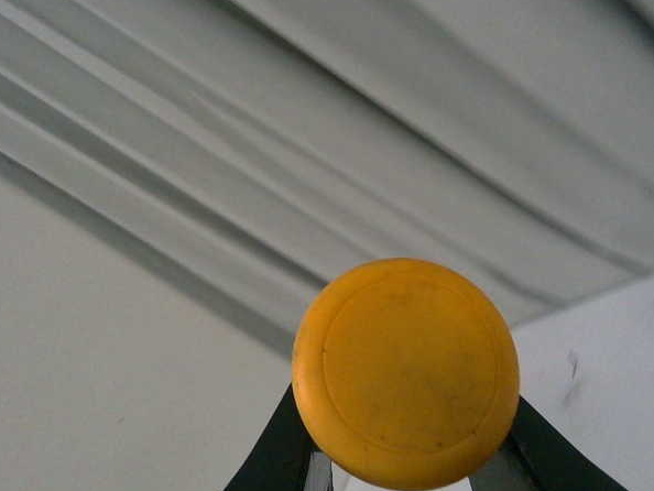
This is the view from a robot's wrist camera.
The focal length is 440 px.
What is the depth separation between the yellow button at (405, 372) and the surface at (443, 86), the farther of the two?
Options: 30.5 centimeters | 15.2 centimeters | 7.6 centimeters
30.5 centimeters
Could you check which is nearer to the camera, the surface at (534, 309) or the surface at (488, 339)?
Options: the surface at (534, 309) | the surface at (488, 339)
the surface at (488, 339)
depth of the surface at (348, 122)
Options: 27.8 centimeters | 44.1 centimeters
44.1 centimeters
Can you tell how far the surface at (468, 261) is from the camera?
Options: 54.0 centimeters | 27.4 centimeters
54.0 centimeters
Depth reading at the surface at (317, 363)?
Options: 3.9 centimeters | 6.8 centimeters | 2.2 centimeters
6.8 centimeters
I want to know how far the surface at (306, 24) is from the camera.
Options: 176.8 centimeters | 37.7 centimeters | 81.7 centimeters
37.7 centimeters
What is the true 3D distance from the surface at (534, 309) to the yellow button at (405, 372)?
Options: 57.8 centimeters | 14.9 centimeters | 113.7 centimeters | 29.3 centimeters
57.8 centimeters
